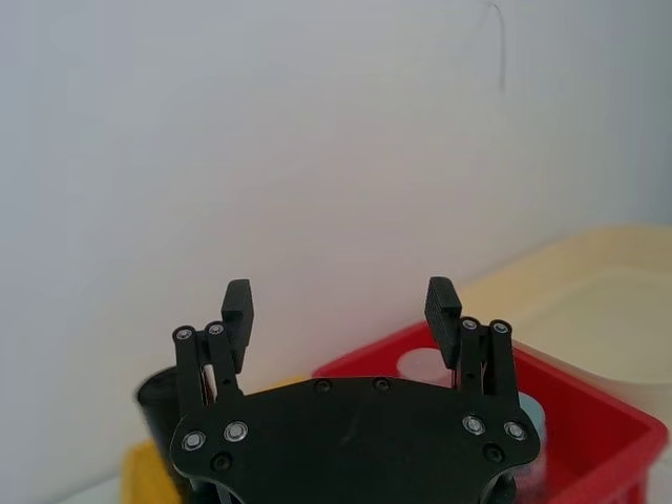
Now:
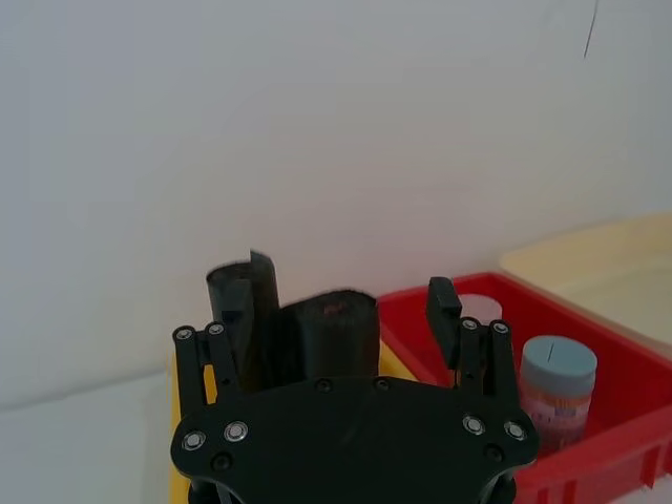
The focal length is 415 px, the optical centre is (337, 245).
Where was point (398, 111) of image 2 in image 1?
[308, 153]
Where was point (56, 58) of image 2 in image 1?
out of view
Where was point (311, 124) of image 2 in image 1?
[218, 182]
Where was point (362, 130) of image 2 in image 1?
[274, 178]
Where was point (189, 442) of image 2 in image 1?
on the gripper
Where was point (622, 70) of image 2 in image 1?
[525, 76]
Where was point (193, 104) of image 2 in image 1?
[84, 184]
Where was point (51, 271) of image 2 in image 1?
out of view
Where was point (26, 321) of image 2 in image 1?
out of view
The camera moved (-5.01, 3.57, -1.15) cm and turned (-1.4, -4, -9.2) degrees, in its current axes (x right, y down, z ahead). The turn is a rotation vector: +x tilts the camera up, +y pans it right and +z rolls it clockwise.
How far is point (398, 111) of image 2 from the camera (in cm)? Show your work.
Match in image 1: (308, 153)
Lens distortion: small
Without the rotation = (308, 153) rotated by (1.4, 4, 9.2) degrees = (353, 141)
Shift in x = 353 - 398 = -45 px
Pixels from centre = 353 - 337 = 16 px
Depth = (focal length * move right - pixels from centre * move ahead) / shift = (415 * (-5.01) - 16 * (-1.15)) / (-45) = (-2079.15 - (-18.4)) / (-45) = -2060.75 / (-45) = 45.8 cm
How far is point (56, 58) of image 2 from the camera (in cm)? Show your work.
Match in image 1: out of view, so can't triangulate
Estimated depth ~ 34.1 cm
